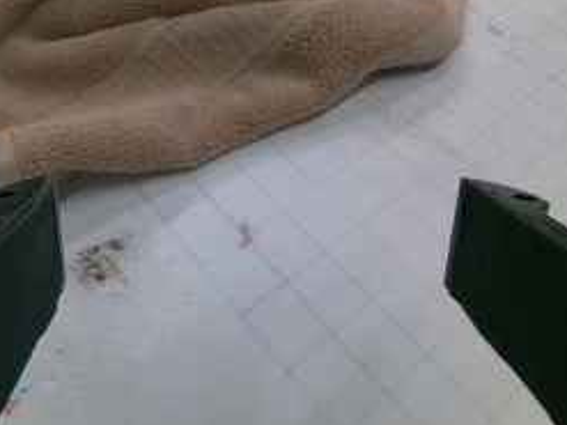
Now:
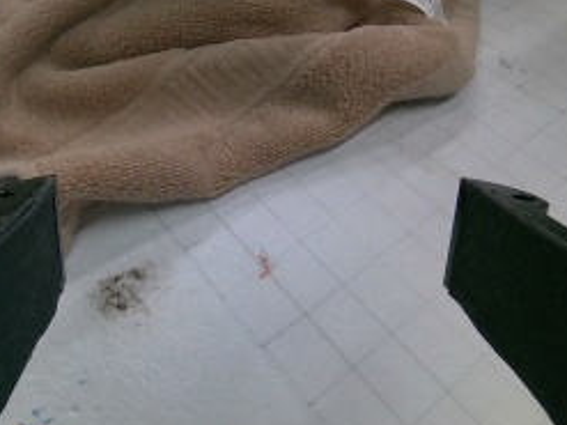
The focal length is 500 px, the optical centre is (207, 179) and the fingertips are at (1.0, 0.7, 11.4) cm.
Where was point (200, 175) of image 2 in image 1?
[179, 145]
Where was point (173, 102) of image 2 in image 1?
[154, 72]
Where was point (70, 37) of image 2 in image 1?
[48, 8]
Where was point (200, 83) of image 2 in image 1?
[181, 53]
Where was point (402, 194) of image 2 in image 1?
[386, 162]
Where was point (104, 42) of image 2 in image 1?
[82, 12]
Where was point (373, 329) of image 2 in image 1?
[353, 296]
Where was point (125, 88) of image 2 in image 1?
[104, 58]
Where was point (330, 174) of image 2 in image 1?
[313, 143]
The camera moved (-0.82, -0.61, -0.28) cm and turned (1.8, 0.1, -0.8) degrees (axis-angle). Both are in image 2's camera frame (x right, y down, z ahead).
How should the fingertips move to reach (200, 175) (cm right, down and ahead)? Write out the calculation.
In image 1: (179, 145)
Lens distortion: small
Corrected for the turn = (179, 145) rotated by (-1.8, -0.1, 0.8) degrees = (179, 160)
Disparity in x = 179 - 200 = -21 px
Pixels from centre = 179 - 207 = -28 px
Depth = (focal length × move right - pixels from centre × move ahead) / disparity = (500 × (-0.82) - (-28) × (-0.28)) / (-21) = (-410 - 7.84) / (-21) = -417.84 / (-21) = 19.9 cm
Right of the camera = (x - centre x) × depth / focal length = (200 - 207) × 19.9 / 500 = -0.3 cm
Down from the camera = (y - centre y) × depth / focal length = (175 - 179) × 19.9 / 500 = -0.2 cm
Offset = (right, down, depth) - fingertips = (-0.3, -0.2, 19.9) - (1.0, 0.7, 11.4) = (-1.3, -0.9, 8.5) cm
Is that point where the fingertips would close? no
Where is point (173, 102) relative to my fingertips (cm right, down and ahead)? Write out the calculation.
In image 1: (154, 72)
Lens distortion: small
Corrected for the turn = (154, 72) rotated by (-1.8, -0.1, 0.8) degrees = (155, 88)
Disparity in x = 155 - 173 = -18 px
Pixels from centre = 155 - 207 = -52 px
Depth = (focal length × move right - pixels from centre × move ahead) / disparity = (500 × (-0.82) - (-52) × (-0.28)) / (-18) = (-410 - 14.56) / (-18) = -424.56 / (-18) = 23.6 cm
Right of the camera = (x - centre x) × depth / focal length = (173 - 207) × 23.6 / 500 = -1.6 cm
Down from the camera = (y - centre y) × depth / focal length = (102 - 179) × 23.6 / 500 = -3.6 cm
Offset = (right, down, depth) - fingertips = (-1.6, -3.6, 23.6) - (1.0, 0.7, 11.4) = (-2.6, -4.3, 12.2) cm
Is that point where the fingertips would close? no
